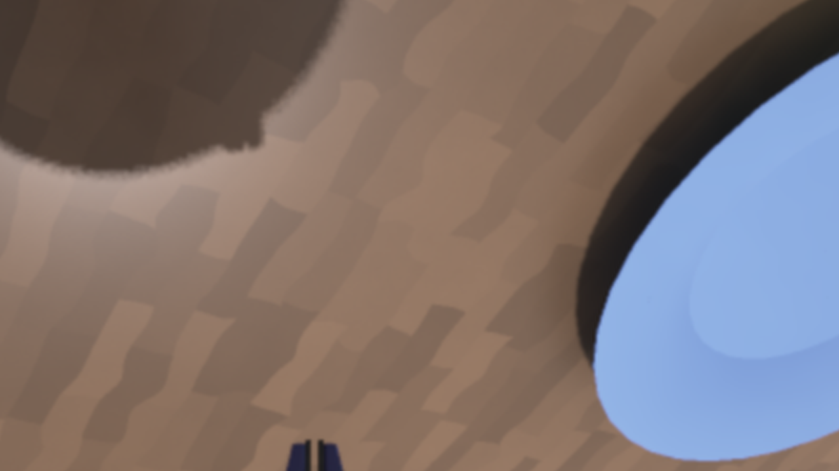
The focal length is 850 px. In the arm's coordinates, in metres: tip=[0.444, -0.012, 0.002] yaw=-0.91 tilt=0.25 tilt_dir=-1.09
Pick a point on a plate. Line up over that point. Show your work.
Plate: at (810, 255)
Spot straight below the gripper: (243, 228)
Offset right in the picture: about 0.152 m
Offset up in the picture: about -0.036 m
Picture right, in the arm's axes = (cos(yaw), sin(yaw)) = (cos(-0.91), sin(-0.91)) = (0.614, -0.790)
Picture up, in the arm's axes = (-sin(yaw), cos(yaw)) = (0.790, 0.614)
Move = offset right * picture right + offset up * picture up = 0.152 * (0.614, -0.790) + (-0.036) * (0.790, 0.614) = (0.065, -0.142) m
New position = tip + move = (0.444, -0.012) + (0.065, -0.142) = (0.509, -0.154) m
Length of the move = sqrt(0.065^2 + (-0.142)^2) = 0.156 m
Lined up before moving (within 0.02 m)? 0.156 >= 0.02, so no
